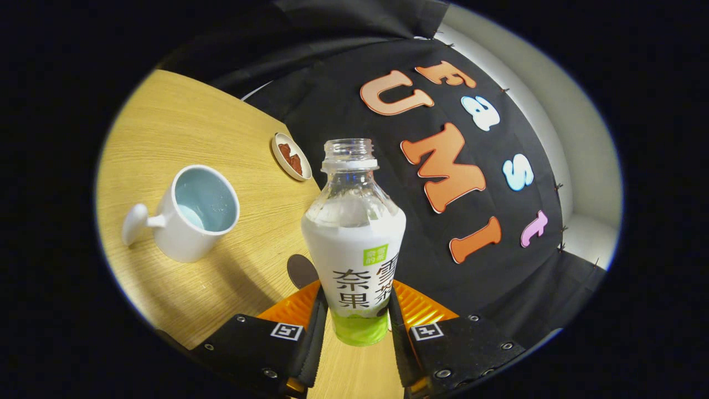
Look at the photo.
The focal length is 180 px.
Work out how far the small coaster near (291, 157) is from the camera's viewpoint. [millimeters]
I'd estimate 616 mm.

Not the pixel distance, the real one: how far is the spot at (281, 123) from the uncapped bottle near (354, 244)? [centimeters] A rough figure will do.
The distance is about 96 cm.

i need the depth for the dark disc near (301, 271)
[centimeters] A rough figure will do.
It's 36 cm away.

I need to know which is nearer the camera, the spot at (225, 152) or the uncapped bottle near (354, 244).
It's the uncapped bottle near (354, 244).

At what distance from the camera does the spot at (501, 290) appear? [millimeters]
699 mm.

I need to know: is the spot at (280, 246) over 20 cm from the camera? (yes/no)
Yes.

